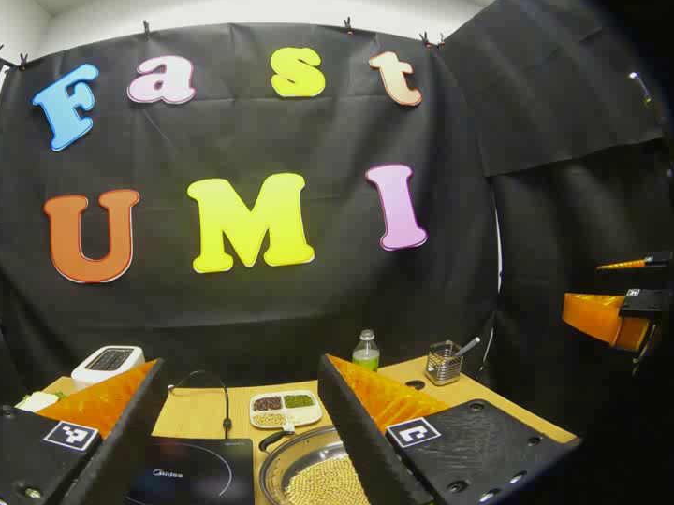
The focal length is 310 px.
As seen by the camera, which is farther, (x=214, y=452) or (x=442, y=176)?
(x=442, y=176)

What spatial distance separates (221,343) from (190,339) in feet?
0.28

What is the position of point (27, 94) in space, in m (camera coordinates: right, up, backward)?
(-0.997, 0.627, -0.452)

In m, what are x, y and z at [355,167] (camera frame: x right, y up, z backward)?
(0.063, 0.277, -0.851)

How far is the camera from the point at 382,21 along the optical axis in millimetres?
914

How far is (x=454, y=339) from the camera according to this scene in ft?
3.09

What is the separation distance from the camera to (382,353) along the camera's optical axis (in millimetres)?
888

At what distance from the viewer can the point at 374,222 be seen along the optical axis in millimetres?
870

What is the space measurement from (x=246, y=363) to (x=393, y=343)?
44.8cm

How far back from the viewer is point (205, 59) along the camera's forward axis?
27.07 inches

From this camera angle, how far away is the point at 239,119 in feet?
2.41

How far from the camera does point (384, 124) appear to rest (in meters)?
0.88

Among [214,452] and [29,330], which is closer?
[214,452]

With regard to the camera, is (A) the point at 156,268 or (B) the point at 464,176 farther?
(B) the point at 464,176

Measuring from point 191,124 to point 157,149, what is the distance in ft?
0.41

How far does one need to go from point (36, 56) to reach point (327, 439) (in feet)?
5.69

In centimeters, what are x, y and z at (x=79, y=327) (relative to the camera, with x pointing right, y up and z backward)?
(-69.1, -26.6, -58.1)

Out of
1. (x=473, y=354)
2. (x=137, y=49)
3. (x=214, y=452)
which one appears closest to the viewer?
(x=214, y=452)

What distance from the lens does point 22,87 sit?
43.4cm

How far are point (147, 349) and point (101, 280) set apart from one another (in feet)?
0.84

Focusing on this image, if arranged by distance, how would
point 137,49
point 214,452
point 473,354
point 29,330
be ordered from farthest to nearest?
point 473,354 > point 137,49 > point 29,330 > point 214,452

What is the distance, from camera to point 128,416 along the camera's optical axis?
2.83 inches

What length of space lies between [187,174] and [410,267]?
2.328ft
